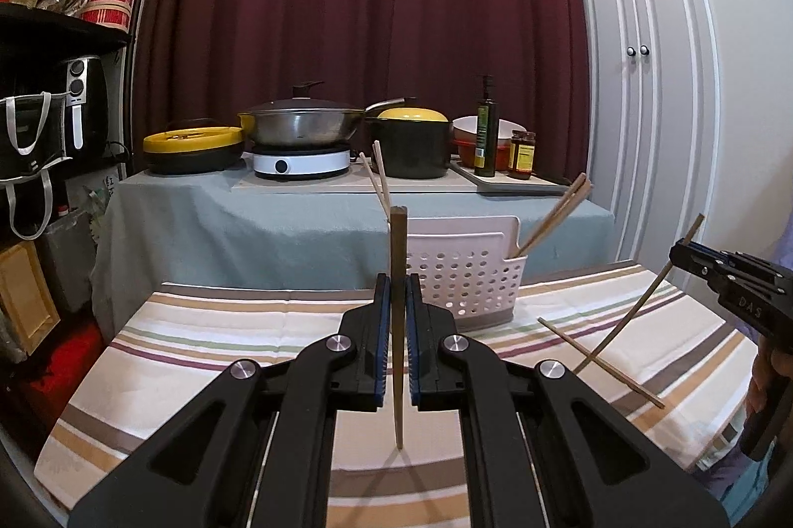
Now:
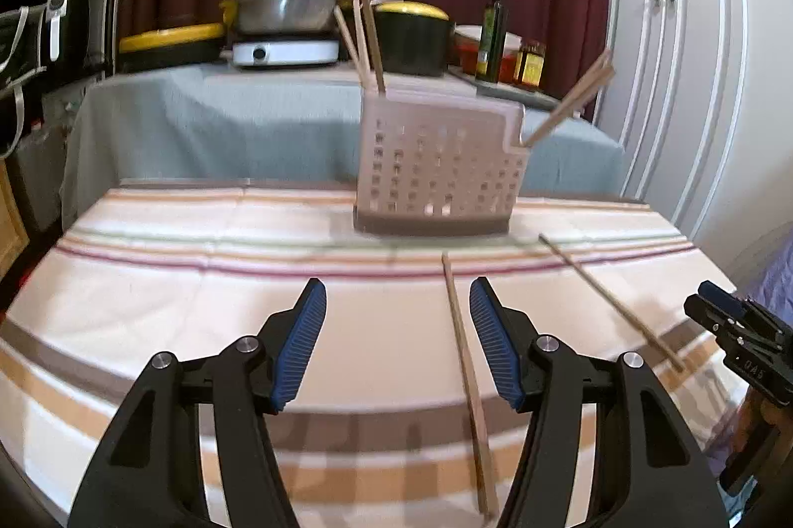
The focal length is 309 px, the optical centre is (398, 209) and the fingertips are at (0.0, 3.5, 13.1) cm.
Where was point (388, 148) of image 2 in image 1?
[414, 273]
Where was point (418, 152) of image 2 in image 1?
[437, 273]
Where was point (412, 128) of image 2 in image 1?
[431, 255]
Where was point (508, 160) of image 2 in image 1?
[508, 268]
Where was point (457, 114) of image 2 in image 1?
[464, 241]
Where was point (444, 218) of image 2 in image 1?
[461, 318]
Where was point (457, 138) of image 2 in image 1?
[466, 257]
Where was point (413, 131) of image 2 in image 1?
[432, 258]
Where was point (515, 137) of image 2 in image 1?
[513, 245]
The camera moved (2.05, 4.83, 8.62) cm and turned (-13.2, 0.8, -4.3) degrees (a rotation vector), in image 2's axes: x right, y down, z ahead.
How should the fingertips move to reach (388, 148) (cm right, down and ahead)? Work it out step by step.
Same point in image 1: (414, 273)
Lens distortion: small
With the camera's turn undone = (414, 273) rotated by (13.2, -0.8, 4.3) degrees = (407, 202)
Disparity in y = 202 - 148 = 54 px
Pixels from centre = 202 - 209 = -7 px
Depth = (focal length * move down - pixels from centre * move ahead) / disparity = (309 * 4.83 - (-7) * 8.62) / 54 = (1492.47 - (-60.34)) / 54 = 1552.81 / 54 = 28.8 cm
Right of the camera = (x - centre x) * depth / focal length = (388 - 398) * 28.8 / 309 = -0.9 cm
Down from the camera = (y - centre y) * depth / focal length = (148 - 209) * 28.8 / 309 = -5.7 cm
From the fingertips = (right, down, depth) - fingertips = (-0.9, -5.7, 28.8) - (0.0, 3.5, 13.1) = (-0.9, -9.2, 15.7) cm
Between the fingers? no
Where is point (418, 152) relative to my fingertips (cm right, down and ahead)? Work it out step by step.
Same point in image 1: (437, 273)
Lens distortion: too large to triangulate
Estimated depth ≈ 28.6 cm
Right of the camera = (x - centre x) * depth / focal length = (418 - 398) * 28.6 / 309 = 1.9 cm
Down from the camera = (y - centre y) * depth / focal length = (152 - 209) * 28.6 / 309 = -5.3 cm
From the fingertips = (right, down, depth) - fingertips = (1.9, -5.3, 28.6) - (0.0, 3.5, 13.1) = (1.9, -8.8, 15.5) cm
Between the fingers? no
